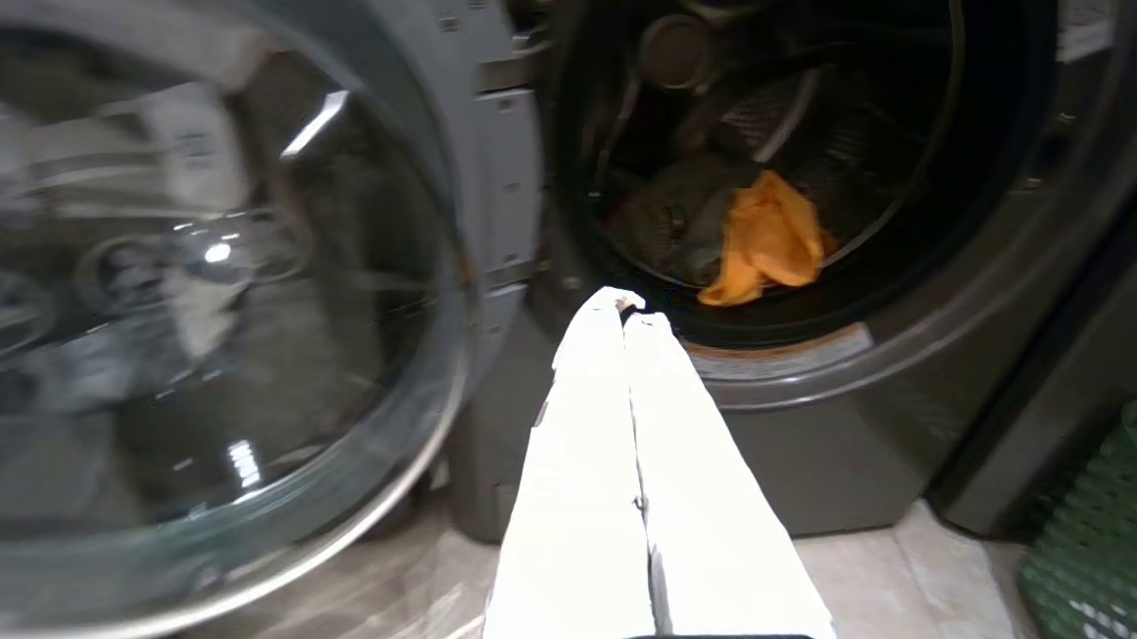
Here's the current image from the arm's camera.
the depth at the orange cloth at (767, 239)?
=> roughly 74.5 centimeters
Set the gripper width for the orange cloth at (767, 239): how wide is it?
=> roughly 12.2 centimeters
